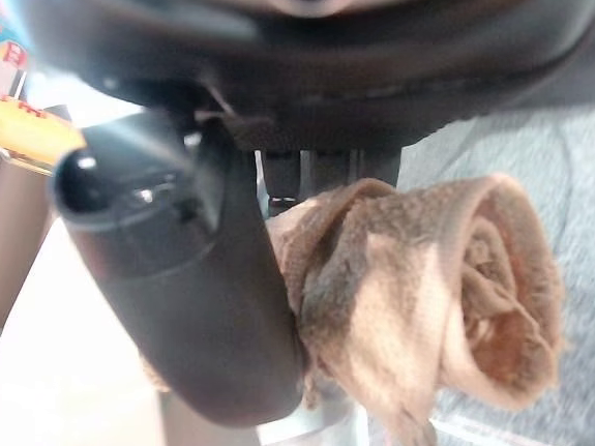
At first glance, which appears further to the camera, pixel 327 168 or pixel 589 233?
pixel 589 233

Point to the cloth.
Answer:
[424,288]

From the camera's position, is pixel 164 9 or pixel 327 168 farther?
pixel 327 168

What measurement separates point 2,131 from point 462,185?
0.511m

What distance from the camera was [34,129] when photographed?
399mm

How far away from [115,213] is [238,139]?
0.096 feet

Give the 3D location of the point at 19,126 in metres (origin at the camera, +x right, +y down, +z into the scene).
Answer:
(-0.341, -0.117, 0.390)

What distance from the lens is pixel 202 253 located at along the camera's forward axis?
5.5 centimetres

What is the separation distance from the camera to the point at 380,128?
65 mm

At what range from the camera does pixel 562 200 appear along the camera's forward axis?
392 millimetres

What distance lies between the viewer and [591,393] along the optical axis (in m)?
0.326

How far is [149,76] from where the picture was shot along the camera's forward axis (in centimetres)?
5.1

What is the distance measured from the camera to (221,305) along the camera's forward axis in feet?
0.201

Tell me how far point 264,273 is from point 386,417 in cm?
4.2

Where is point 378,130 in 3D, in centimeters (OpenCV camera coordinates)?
(1.7, -1.9, 6.6)

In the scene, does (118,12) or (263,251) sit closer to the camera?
(118,12)

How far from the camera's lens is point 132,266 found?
0.053 meters

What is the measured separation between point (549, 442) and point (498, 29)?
0.470 meters
